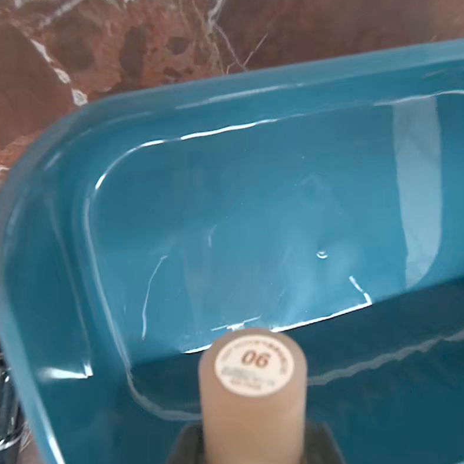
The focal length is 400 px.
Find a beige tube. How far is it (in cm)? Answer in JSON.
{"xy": [253, 366], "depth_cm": 7.5}
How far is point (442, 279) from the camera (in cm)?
22.5
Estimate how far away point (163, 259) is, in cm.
18.4
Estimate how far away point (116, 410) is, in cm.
18.6
